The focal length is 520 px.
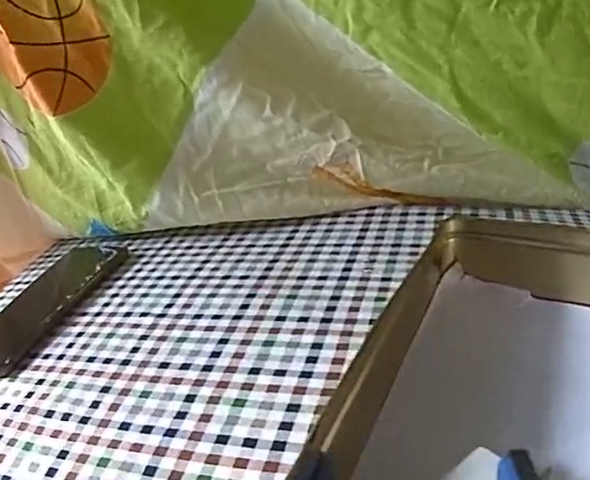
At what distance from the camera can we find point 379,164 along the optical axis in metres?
0.397

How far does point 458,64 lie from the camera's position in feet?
1.100

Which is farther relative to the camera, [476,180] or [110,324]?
[476,180]

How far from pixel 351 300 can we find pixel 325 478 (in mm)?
203

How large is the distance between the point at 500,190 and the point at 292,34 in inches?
8.02

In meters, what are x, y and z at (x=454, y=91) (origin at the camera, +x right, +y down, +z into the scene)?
(0.109, -0.111, 0.349)

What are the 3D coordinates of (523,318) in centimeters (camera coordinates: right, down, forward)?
(12.0, 4.0, 25.1)

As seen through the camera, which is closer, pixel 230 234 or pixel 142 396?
pixel 142 396

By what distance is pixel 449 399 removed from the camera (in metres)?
0.207

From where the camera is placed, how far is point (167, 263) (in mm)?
396

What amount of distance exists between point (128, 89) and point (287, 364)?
0.259 m

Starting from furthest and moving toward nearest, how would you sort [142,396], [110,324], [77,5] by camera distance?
[77,5], [110,324], [142,396]

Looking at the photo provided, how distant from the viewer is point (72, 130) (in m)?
0.393

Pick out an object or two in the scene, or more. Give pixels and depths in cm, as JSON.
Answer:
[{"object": "crumpled basketball-print sheet", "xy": [427, 13], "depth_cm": 32.0}, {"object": "checked bench", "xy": [132, 417], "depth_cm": 24.3}]

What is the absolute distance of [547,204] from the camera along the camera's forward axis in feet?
1.259

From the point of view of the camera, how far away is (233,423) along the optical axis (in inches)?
9.00

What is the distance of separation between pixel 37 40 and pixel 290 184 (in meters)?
0.251

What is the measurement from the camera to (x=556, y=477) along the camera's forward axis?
16.0 cm
